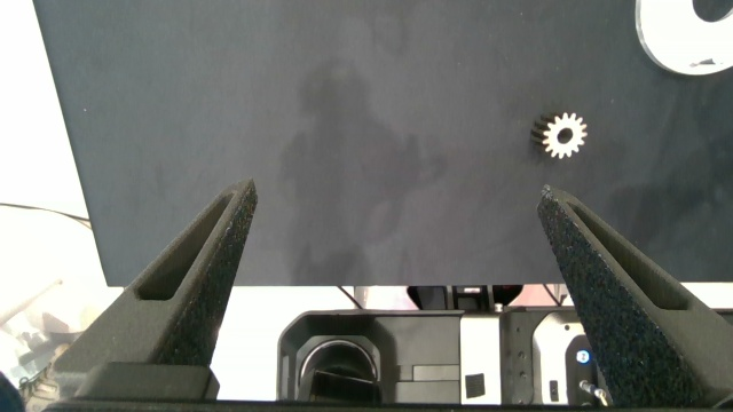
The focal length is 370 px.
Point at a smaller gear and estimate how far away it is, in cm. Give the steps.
Position in the image: (558, 132)
Opposite edges: (556, 115), (562, 157)
Span in the image = √((562 - 556)² + (157 - 115)²) = 42 px
True span ≈ 4.0 cm
Depth = focal length × true span / span in the image = 370 × 4.0 / 42 = 35.2 cm
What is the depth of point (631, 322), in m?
0.08
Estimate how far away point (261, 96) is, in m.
0.34
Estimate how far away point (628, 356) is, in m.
0.08
